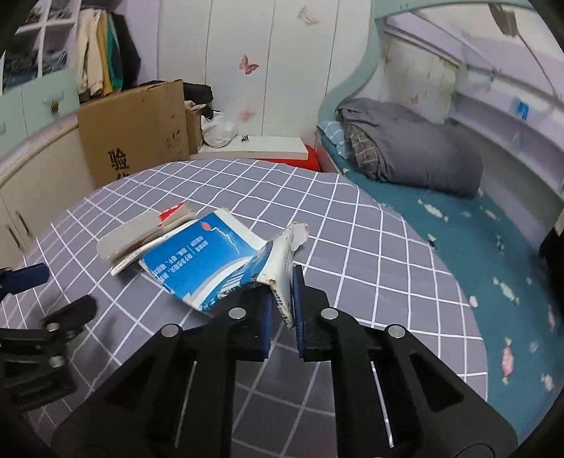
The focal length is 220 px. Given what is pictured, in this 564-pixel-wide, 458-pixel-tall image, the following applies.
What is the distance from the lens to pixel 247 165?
0.335 m

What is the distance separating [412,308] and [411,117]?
4.498 feet

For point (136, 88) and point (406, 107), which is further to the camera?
point (406, 107)

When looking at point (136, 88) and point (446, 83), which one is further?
point (446, 83)

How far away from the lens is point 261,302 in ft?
0.275

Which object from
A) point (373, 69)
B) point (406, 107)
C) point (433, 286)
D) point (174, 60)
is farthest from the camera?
point (406, 107)

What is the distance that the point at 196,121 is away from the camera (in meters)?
1.064

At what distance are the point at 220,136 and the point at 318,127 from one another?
662 millimetres

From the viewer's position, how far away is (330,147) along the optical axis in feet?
4.067

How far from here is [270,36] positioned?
1009 mm

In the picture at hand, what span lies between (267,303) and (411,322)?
5.43 inches

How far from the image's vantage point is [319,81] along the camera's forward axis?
1.224 meters

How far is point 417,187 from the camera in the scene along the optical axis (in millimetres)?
951

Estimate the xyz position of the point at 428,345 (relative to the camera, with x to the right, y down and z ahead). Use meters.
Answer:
(0.119, 0.104, 0.123)

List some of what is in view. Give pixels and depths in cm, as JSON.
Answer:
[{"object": "checked tablecloth", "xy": [353, 247], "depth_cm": 21.0}, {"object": "bed", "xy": [458, 247], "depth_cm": 63.1}, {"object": "grey blanket", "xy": [412, 155], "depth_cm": 84.3}]

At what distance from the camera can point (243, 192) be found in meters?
0.275

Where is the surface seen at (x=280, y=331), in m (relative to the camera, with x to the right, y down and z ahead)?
(-0.001, 0.082, 0.139)

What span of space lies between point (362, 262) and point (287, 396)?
137 millimetres
